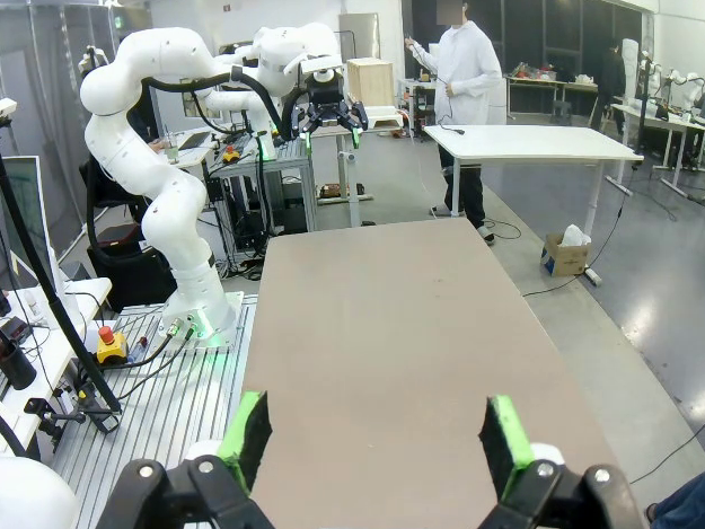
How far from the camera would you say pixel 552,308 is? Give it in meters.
About 1.907 m.
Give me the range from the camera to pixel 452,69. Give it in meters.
About 1.995 m.
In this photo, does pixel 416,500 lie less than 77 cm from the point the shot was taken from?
Yes.
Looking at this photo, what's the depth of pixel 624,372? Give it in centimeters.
About 146.6 cm.
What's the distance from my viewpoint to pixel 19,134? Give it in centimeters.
About 242.5 cm.
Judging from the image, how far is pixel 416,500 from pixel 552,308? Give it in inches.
About 66.9 in.
